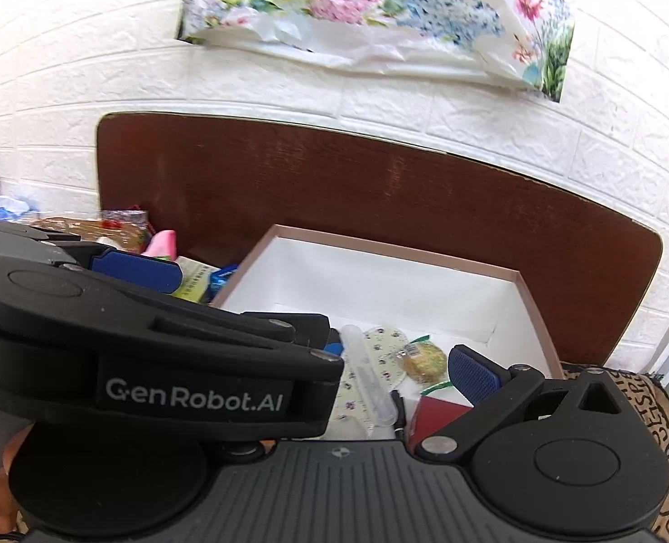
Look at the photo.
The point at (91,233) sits 37.1 centimeters from the camera.
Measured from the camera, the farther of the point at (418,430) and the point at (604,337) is the point at (604,337).
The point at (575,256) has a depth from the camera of 35.0 centimeters.
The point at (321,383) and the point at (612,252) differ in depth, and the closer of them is the point at (321,383).
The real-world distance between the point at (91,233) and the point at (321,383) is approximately 44.8 centimeters.
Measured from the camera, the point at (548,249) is 35.5 centimeters away.
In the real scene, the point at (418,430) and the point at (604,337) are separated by 36.2 centimeters, point to point.
